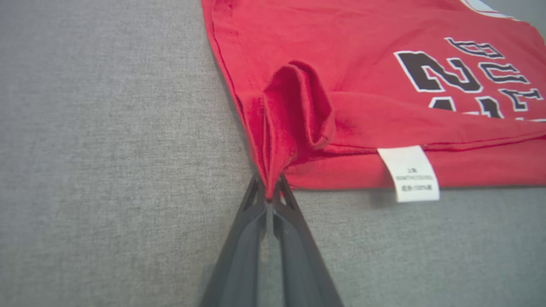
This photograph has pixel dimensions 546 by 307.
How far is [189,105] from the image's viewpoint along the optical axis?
121 mm

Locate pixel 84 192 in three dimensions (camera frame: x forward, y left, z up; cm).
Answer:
(9.4, 8.8, -1.4)

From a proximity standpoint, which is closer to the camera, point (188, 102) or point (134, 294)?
point (134, 294)

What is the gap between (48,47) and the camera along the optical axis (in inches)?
4.82

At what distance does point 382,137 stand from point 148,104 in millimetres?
135

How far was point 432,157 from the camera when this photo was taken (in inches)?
4.81

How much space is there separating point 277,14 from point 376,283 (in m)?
0.199

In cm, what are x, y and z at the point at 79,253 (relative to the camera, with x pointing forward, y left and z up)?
(8.5, 8.3, -3.9)

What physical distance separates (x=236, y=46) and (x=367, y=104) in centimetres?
9.5

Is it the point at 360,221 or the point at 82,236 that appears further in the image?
the point at 360,221

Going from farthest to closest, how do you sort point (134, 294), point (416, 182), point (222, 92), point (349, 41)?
point (349, 41)
point (222, 92)
point (416, 182)
point (134, 294)

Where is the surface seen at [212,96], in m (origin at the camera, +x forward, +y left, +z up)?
(0.126, 0.037, 0.041)

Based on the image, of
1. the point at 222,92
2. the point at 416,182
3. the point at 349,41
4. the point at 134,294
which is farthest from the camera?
the point at 349,41

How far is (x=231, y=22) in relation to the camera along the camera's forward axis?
5.95 inches

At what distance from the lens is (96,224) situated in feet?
0.295

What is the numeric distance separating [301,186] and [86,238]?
0.335 ft

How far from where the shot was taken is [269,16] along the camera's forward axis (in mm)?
162

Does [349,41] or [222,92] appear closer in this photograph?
[222,92]

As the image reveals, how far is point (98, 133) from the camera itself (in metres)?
0.105

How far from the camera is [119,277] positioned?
0.085m

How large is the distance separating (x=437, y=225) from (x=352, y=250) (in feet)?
0.199

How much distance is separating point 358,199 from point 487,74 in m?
0.189

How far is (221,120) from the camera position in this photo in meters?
0.121
